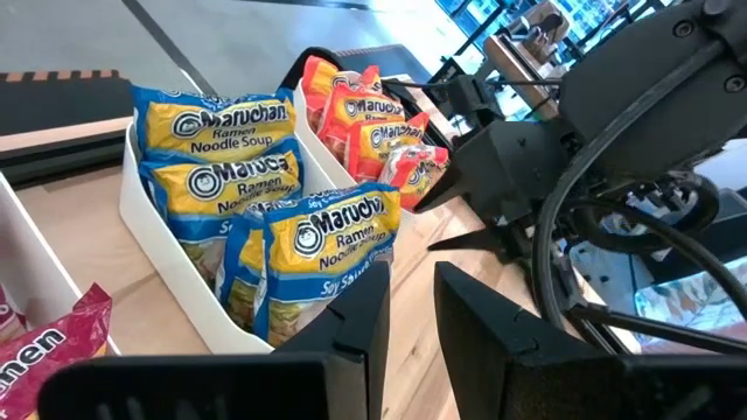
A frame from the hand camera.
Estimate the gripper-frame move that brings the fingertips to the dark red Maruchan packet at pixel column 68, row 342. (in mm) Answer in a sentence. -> Using the gripper's own axes, the move from the fingertips to the dark red Maruchan packet at pixel column 68, row 342 is 130 millimeters left, 41 millimeters down and 22 millimeters forward.
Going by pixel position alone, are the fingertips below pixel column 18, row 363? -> No.
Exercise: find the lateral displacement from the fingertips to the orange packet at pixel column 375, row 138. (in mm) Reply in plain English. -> Roughly 14 millimeters left for the orange packet at pixel column 375, row 138.
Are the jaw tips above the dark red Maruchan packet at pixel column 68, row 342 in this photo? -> Yes.
